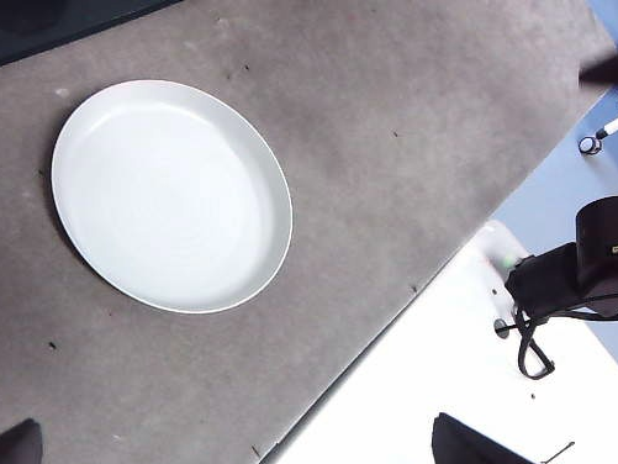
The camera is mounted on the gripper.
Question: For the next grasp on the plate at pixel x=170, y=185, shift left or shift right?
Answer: left

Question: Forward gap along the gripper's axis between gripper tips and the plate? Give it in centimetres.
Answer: 33 centimetres

